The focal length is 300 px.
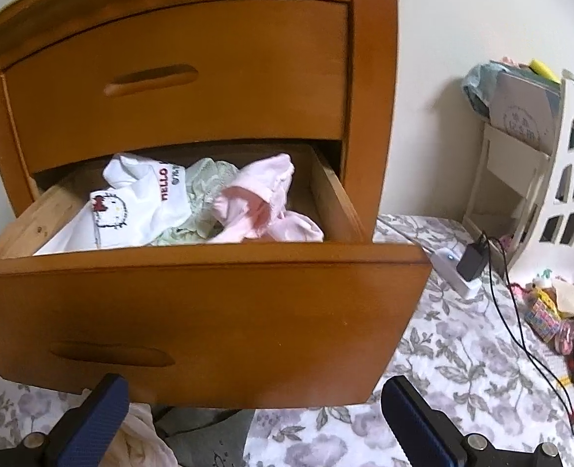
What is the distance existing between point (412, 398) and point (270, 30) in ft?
0.980

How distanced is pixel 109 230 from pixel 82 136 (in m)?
0.128

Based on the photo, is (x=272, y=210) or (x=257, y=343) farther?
(x=272, y=210)

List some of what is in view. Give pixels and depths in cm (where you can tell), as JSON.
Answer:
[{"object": "grey garment", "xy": [213, 452], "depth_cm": 22.9}, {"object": "floral bedspread", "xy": [419, 383]}, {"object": "white shelf", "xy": [543, 176]}]

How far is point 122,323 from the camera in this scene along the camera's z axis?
15.0 cm

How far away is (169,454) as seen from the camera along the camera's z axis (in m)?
0.188

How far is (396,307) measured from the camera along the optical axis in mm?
155

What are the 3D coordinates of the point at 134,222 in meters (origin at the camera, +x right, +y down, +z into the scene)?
(-0.148, -0.015, 0.272)

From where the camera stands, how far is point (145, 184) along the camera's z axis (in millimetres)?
299

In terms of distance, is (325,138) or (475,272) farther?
(475,272)

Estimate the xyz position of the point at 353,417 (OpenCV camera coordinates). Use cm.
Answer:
(8.9, 22.2, 31.9)

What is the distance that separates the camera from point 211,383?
7.38 inches

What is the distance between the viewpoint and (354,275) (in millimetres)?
141

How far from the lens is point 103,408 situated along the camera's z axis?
0.075 m

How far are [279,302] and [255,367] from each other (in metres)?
0.060

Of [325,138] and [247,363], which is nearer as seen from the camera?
[247,363]

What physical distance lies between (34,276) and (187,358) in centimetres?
10.8

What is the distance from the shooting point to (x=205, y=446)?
9.05 inches
